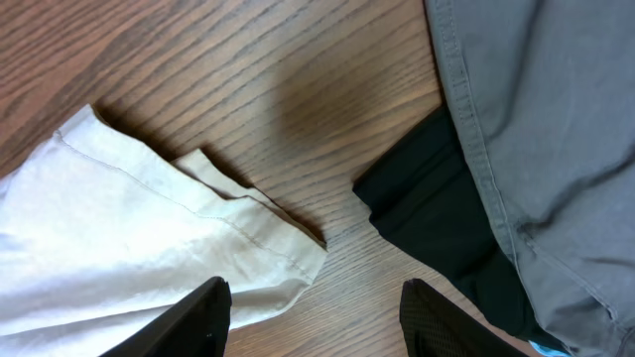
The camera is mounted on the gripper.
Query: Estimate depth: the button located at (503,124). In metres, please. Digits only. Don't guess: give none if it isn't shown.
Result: none
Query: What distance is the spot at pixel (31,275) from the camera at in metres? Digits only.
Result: 0.257
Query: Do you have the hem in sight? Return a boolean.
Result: true
